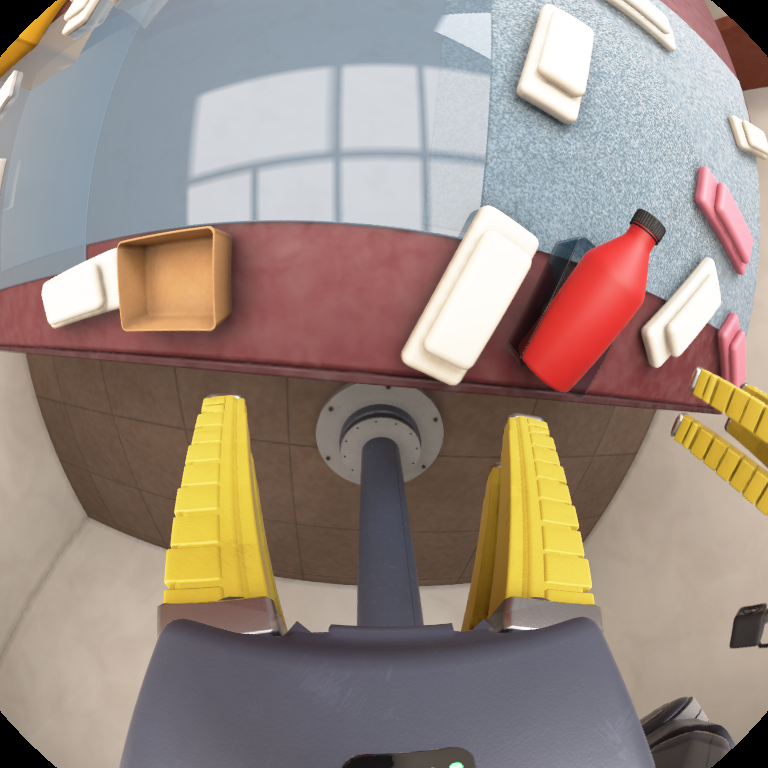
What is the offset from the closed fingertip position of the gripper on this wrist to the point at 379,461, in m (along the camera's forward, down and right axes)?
(0.857, 0.232, -0.011)

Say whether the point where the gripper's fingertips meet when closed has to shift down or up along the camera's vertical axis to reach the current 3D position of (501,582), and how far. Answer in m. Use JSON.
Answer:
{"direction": "down", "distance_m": 0.020}

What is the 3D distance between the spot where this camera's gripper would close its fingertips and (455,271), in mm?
246

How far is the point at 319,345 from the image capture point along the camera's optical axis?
0.381 meters

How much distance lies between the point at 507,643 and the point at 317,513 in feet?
5.326

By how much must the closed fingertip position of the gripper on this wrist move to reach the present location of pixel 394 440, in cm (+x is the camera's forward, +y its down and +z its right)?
(100.6, 18.7, 4.4)

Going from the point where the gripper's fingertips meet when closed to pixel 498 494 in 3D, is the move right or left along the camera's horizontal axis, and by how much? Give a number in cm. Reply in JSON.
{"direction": "right", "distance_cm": 5.7}

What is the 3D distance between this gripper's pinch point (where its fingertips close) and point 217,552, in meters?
0.096

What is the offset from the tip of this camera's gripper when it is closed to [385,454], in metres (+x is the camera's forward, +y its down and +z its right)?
(0.895, 0.216, 0.009)

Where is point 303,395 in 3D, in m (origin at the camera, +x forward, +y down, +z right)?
(1.215, 0.047, -0.329)

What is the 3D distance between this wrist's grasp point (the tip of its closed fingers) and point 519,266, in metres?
0.261

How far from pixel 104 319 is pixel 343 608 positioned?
2034 mm

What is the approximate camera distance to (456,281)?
308 mm

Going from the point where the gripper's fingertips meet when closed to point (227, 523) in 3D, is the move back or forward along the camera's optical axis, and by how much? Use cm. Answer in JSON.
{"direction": "back", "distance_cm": 8.1}

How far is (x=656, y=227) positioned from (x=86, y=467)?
2797 millimetres

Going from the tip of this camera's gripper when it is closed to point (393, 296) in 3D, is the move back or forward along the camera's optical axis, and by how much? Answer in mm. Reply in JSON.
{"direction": "forward", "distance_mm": 216}

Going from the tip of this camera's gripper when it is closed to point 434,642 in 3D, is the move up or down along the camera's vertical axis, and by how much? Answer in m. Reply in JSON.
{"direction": "down", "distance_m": 0.019}

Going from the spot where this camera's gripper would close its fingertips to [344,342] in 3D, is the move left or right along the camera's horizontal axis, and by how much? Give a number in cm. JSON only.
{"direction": "left", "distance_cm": 4.6}

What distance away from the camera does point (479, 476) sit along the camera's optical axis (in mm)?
1425

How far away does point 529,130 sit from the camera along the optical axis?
26.7 centimetres
